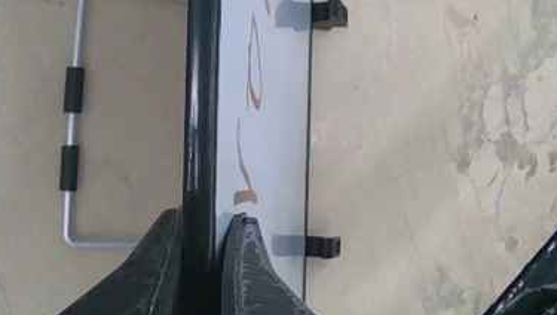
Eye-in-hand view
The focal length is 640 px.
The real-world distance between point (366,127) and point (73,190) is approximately 205mm.
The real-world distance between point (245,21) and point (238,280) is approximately 65mm.
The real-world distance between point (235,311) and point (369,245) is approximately 375mm.
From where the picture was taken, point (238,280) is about 102mm away.
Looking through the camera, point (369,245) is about 456mm away.
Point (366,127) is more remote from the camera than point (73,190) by 93mm.
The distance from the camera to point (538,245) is 531mm.
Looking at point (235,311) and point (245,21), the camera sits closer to point (235,311).
